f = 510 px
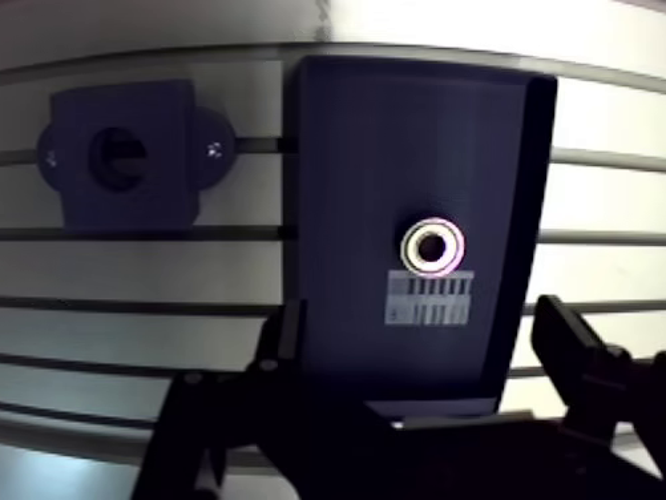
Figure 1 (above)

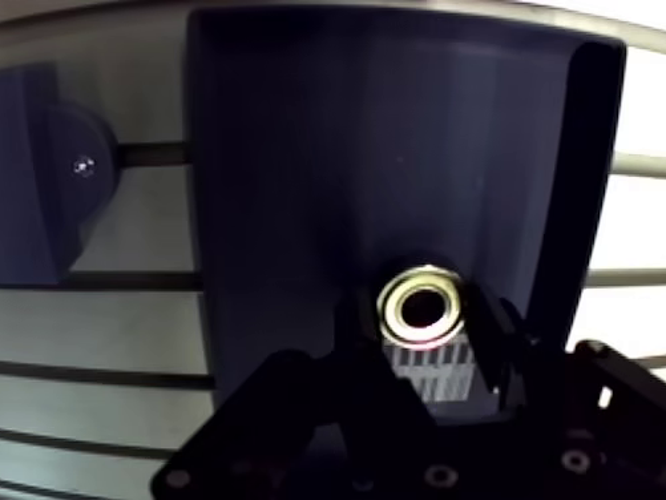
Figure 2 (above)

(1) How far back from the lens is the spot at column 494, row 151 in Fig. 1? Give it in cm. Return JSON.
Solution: {"result_cm": 26.1}
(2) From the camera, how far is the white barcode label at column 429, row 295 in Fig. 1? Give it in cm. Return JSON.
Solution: {"result_cm": 29.3}
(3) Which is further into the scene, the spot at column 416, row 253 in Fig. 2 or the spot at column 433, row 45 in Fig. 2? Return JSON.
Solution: {"result": "spot at column 416, row 253 in Fig. 2"}
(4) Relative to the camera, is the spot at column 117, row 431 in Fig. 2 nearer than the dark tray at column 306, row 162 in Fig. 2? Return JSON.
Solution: {"result": false}
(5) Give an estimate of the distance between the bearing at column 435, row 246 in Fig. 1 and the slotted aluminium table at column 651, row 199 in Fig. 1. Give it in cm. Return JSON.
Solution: {"result_cm": 14.9}
